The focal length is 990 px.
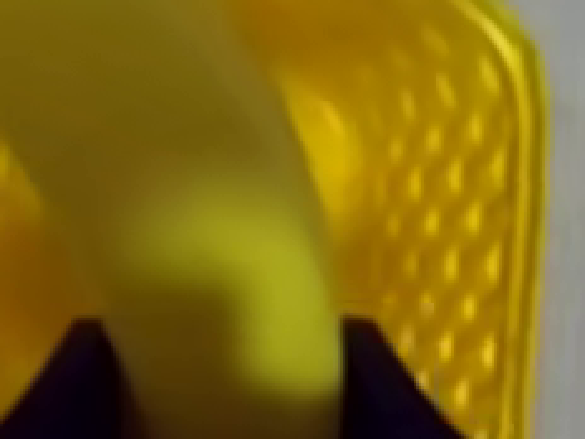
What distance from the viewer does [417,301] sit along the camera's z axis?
1.111 ft

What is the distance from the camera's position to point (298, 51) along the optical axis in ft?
1.168

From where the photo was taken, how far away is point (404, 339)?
13.45 inches

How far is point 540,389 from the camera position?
1.272 ft

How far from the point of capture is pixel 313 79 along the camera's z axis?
0.367 meters

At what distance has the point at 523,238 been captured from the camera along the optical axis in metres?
0.293

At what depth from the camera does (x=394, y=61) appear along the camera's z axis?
33.3 cm

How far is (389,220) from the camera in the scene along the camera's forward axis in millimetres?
357
